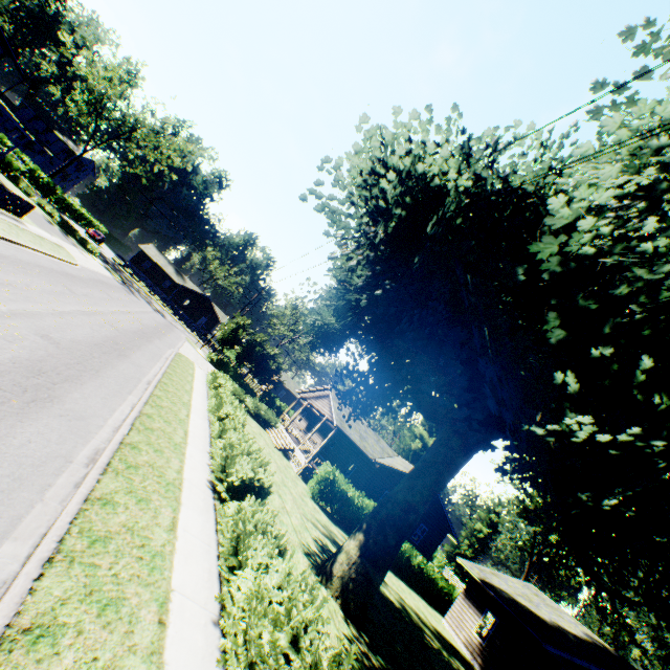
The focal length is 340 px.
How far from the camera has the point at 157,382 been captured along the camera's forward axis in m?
15.0

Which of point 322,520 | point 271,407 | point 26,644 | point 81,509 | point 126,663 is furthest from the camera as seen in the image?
point 271,407

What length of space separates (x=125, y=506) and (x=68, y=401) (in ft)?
11.2

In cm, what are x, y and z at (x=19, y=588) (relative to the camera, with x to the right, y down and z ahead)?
(-356, 287, 378)

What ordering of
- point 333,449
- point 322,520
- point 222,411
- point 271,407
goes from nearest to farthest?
point 222,411 → point 322,520 → point 333,449 → point 271,407

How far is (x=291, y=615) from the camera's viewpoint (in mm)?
5660

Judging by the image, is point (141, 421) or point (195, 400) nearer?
point (141, 421)

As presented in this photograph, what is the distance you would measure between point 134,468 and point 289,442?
21.2 metres

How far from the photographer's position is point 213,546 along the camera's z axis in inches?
300

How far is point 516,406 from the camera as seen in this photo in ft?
25.0

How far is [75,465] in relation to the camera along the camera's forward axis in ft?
21.1

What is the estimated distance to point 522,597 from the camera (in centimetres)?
2072

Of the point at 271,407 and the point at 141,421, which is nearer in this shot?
the point at 141,421

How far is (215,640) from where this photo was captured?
17.8ft

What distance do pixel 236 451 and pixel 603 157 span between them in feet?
42.0

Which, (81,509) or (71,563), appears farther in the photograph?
(81,509)

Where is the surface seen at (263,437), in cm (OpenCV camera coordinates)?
(-560, 796, 2614)

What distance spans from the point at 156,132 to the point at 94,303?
47.8 meters

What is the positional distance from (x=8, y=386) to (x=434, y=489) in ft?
40.4

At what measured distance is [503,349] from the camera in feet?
28.5

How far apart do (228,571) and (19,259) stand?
51.8 feet

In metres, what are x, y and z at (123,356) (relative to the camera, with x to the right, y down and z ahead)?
(-9.23, 0.93, 14.59)

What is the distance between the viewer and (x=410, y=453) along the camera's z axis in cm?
4275
